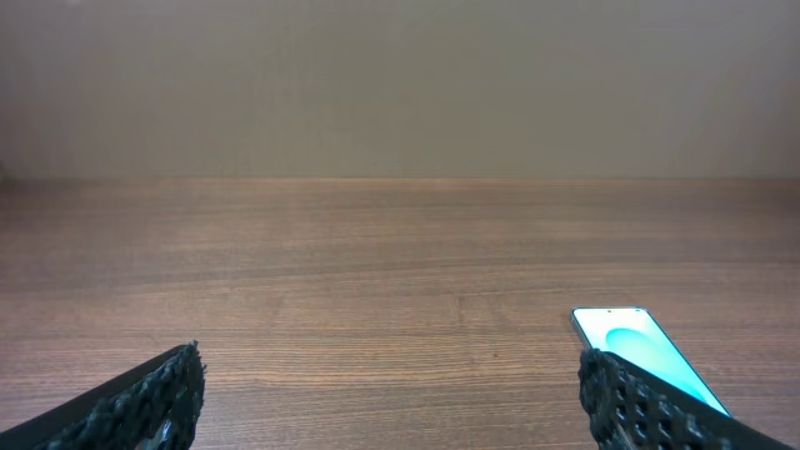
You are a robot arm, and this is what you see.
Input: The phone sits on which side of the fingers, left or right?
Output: right
